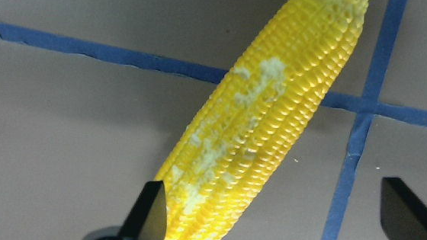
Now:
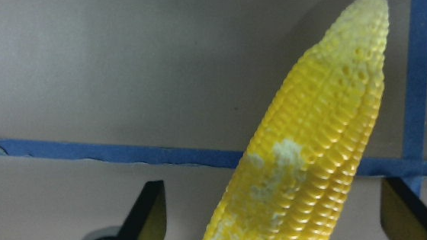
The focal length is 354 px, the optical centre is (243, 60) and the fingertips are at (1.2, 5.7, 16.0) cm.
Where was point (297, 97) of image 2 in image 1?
[289, 24]
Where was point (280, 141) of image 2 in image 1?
[268, 59]
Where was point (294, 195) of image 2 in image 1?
[272, 104]
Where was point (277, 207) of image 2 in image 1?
[255, 112]
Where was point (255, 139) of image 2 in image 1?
[244, 56]
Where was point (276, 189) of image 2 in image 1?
[257, 97]
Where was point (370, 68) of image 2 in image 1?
[355, 11]
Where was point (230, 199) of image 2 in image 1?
[214, 102]
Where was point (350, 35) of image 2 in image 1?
out of view
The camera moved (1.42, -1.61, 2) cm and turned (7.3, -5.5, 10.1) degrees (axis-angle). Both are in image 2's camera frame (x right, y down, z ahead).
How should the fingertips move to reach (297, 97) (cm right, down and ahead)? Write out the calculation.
Same point in image 1: (289, 24)
Lens distortion: small
Corrected for the turn = (289, 24) rotated by (-7.3, 5.5, -10.1) degrees = (320, 58)
Shift in y = 58 − 97 = -39 px
Pixels from centre = 58 − 60 = -2 px
Depth = (focal length × move down − pixels from centre × move ahead) ÷ shift = (354 × (-1.61) − (-2) × 2) ÷ (-39) = (-569.94 − (-4)) ÷ (-39) = -565.94 ÷ (-39) = 14.5 cm
Right of the camera = (x − centre x) × depth ÷ focal length = (297 − 243) × 14.5 ÷ 354 = 2.2 cm
Down from the camera = (y − centre y) × depth ÷ focal length = (97 − 60) × 14.5 ÷ 354 = 1.5 cm
Offset = (right, down, depth) − fingertips = (2.2, 1.5, 14.5) − (1.2, 5.7, 16.0) = (1.0, -4.2, -1.5) cm
Between the fingers? no
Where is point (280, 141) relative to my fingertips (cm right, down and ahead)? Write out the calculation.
Same point in image 1: (268, 59)
Lens distortion: small
Corrected for the turn = (268, 59) rotated by (-7.3, 5.5, -10.1) degrees = (306, 97)
Shift in y = 97 − 141 = -44 px
Pixels from centre = 97 − 60 = 37 px
Depth = (focal length × move down − pixels from centre × move ahead) ÷ shift = (354 × (-1.61) − 37 × 2) ÷ (-44) = (-569.94 − 74) ÷ (-44) = -643.94 ÷ (-44) = 14.6 cm
Right of the camera = (x − centre x) × depth ÷ focal length = (280 − 243) × 14.6 ÷ 354 = 1.5 cm
Down from the camera = (y − centre y) × depth ÷ focal length = (141 − 60) × 14.6 ÷ 354 = 3.3 cm
Offset = (right, down, depth) − fingertips = (1.5, 3.3, 14.6) − (1.2, 5.7, 16.0) = (0.3, -2.4, -1.4) cm
Between the fingers? no
